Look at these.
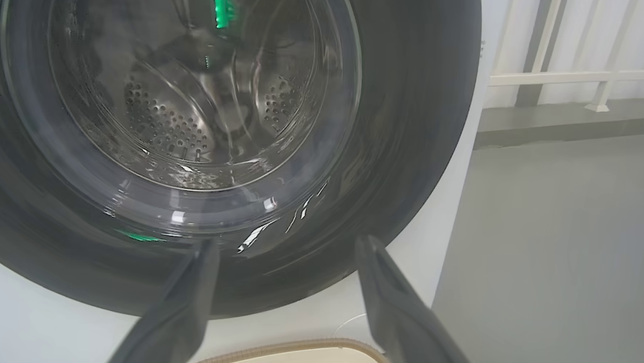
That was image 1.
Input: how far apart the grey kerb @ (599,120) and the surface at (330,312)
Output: They're about 139.4 cm apart.
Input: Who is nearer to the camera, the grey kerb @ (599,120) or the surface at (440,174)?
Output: The surface at (440,174) is nearer the lens.
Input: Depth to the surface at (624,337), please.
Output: About 60.6 cm from the camera.
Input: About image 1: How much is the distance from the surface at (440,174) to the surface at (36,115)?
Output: approx 35.9 cm
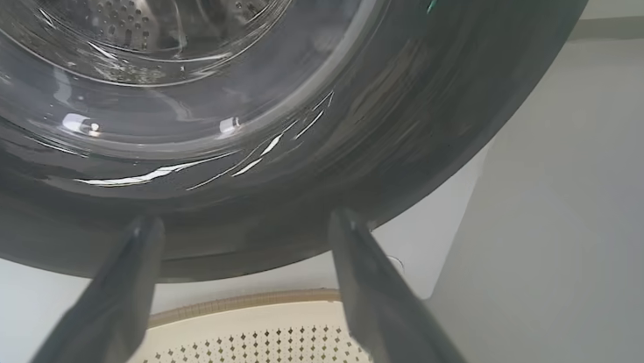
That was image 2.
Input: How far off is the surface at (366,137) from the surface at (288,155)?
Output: Around 5.4 cm.
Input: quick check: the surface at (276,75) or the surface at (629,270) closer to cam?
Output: Looks like the surface at (276,75).
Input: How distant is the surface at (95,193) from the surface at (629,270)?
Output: About 67.6 cm, straight-line.
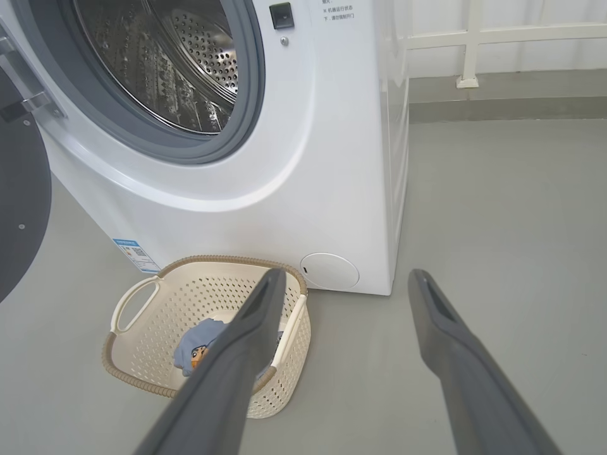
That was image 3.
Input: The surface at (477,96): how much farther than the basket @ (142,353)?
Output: The surface at (477,96) is farther by 39.1 cm.
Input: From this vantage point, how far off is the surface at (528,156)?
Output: Maybe 72.4 cm.
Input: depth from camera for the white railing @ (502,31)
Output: 82.0 cm, roughly.
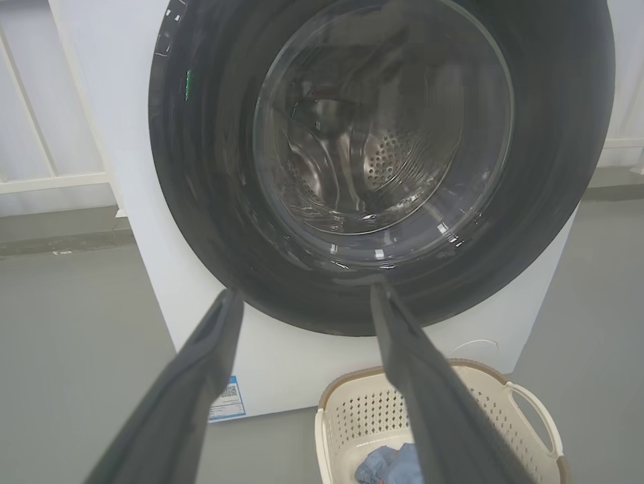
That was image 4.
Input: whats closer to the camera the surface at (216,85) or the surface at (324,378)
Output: The surface at (216,85), by the look of it.
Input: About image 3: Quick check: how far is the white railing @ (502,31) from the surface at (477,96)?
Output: Straight line: 18.0 cm.
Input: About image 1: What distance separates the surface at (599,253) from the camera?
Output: Roughly 78.8 cm.
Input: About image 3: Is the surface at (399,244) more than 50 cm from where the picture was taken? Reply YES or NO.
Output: YES
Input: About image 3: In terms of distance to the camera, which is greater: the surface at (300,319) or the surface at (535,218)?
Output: Looks like the surface at (535,218).
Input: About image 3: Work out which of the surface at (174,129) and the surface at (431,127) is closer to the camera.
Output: It looks like the surface at (174,129) is nearer.
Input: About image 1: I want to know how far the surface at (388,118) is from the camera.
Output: 31.9 cm.
